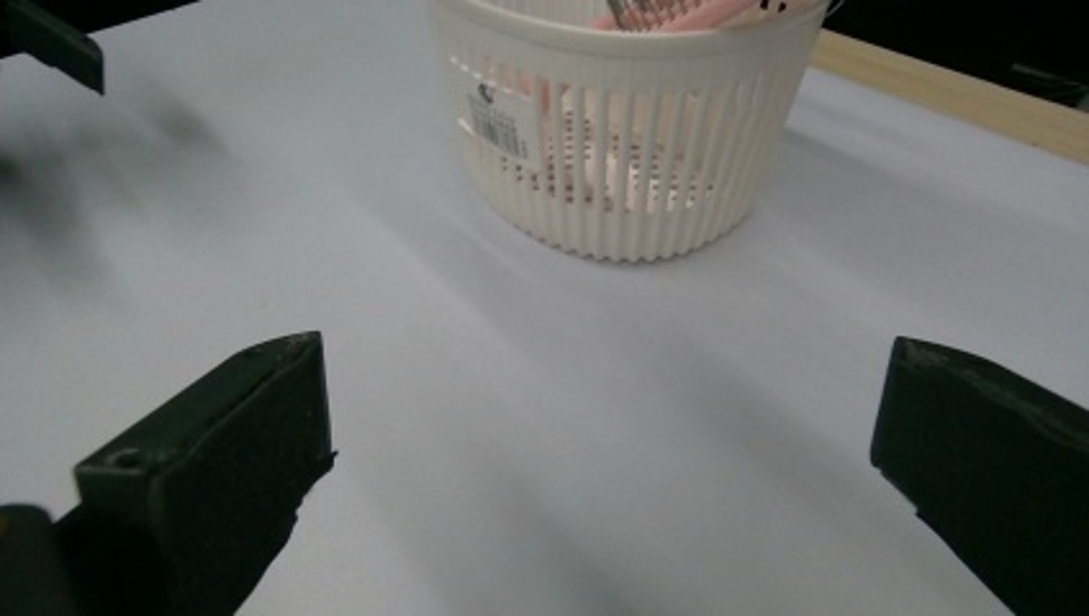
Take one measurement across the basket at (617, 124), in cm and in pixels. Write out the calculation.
True size ≈ 13.3 cm
Edge pixels: (455, 130), (779, 130)
Apparent size = 779 - 455 = 324 px
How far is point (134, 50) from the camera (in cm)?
38.9
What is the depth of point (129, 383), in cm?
21.4
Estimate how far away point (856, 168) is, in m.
0.28
